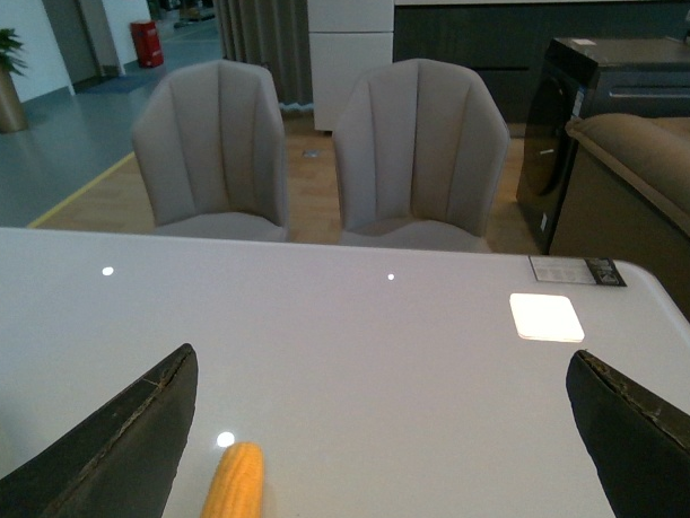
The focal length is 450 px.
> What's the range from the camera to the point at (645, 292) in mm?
696
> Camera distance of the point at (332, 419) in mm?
498
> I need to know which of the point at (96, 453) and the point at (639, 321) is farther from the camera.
point at (639, 321)
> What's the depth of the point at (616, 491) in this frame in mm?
85
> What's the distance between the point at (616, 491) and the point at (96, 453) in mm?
92
